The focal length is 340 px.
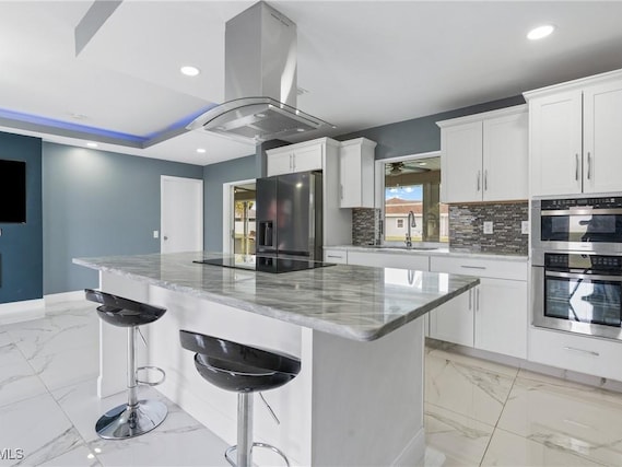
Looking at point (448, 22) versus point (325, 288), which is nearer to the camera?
point (325, 288)

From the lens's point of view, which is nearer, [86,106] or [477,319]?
[477,319]

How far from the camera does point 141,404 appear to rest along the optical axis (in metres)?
2.09

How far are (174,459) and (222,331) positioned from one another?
0.64 m

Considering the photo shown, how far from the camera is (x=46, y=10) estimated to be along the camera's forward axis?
2.04 meters

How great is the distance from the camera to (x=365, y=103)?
11.4ft

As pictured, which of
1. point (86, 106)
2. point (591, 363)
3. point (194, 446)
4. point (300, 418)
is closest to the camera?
point (300, 418)

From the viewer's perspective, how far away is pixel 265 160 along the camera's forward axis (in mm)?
4665

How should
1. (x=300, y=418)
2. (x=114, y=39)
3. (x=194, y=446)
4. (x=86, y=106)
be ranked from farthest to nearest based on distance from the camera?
(x=86, y=106)
(x=114, y=39)
(x=194, y=446)
(x=300, y=418)

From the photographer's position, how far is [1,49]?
2466 mm

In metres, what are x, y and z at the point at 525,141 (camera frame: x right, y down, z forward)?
(1.82, -0.78, 3.00)

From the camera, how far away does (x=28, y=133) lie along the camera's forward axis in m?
4.10

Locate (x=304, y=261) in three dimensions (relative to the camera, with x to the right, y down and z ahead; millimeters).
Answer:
(-47, 185, 2240)

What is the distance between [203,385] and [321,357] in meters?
1.10

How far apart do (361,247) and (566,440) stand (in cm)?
223

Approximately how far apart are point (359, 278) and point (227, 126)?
1.23 metres

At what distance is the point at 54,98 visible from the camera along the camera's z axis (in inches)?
137

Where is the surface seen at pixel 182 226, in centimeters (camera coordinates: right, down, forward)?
(-235, -12, 614)

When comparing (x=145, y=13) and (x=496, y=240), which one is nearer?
(x=145, y=13)

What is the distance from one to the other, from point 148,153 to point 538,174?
201 inches

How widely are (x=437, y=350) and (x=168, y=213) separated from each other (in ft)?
15.7

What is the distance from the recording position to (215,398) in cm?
186

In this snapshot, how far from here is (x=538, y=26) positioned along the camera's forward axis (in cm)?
220
